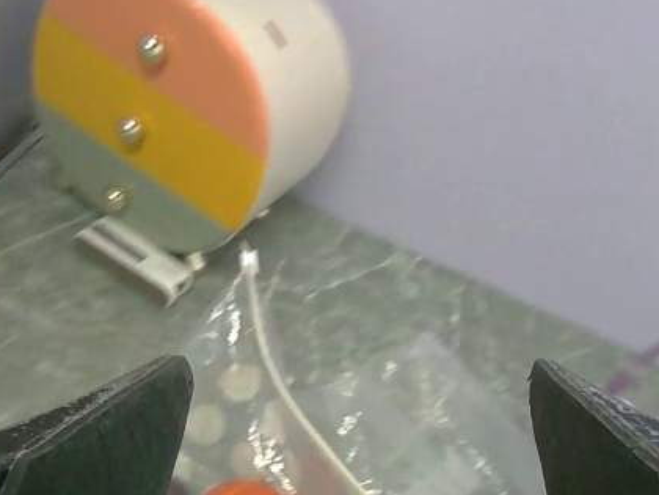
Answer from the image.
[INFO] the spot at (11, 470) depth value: 0.081 meters
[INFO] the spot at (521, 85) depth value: 0.641 meters
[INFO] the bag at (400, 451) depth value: 0.564 meters
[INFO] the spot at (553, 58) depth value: 0.618 meters
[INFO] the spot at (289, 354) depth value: 0.598 meters
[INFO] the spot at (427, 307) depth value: 0.729 meters
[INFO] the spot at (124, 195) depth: 0.581 meters
